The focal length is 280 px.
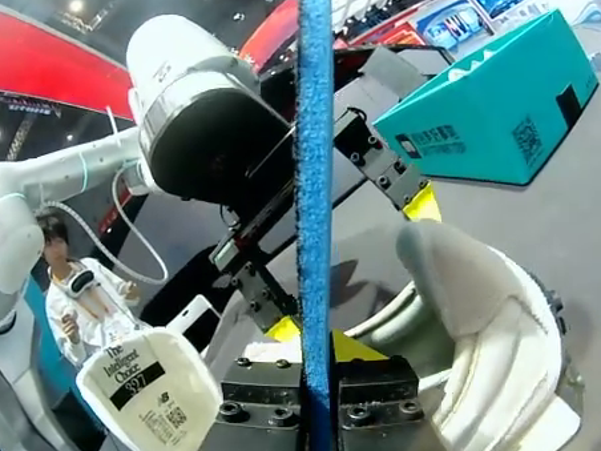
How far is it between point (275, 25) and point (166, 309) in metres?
5.25

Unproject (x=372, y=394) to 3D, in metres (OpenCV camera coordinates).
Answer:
(0.021, 0.050, 0.071)

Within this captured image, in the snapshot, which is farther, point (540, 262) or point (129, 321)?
point (129, 321)

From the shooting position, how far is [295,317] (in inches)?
6.30

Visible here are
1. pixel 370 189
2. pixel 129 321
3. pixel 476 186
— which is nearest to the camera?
pixel 476 186

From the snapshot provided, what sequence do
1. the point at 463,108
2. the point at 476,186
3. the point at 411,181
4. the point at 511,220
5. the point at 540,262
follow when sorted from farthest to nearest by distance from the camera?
the point at 476,186 → the point at 463,108 → the point at 511,220 → the point at 540,262 → the point at 411,181

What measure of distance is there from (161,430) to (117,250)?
3.22 meters

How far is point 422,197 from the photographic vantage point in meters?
0.14

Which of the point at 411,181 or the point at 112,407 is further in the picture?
the point at 411,181

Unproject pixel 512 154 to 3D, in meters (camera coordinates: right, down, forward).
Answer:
(0.227, -0.078, 0.234)

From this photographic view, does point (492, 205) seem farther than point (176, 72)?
Yes

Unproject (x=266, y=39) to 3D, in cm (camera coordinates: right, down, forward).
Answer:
(-71.2, -358.6, 457.1)

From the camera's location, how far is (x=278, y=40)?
458.5 centimetres

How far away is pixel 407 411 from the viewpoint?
0.199 ft

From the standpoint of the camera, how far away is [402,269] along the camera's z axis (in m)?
0.32

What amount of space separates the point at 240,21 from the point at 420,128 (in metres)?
5.89

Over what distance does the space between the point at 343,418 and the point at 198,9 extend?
665.8cm

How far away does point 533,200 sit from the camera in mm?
213

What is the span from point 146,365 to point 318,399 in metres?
0.08

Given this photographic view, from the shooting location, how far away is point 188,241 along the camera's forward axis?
8.382ft

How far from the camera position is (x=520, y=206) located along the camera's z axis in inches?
8.83

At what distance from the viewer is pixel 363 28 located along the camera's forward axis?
195.23 inches

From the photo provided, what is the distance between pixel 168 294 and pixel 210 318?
2.228ft
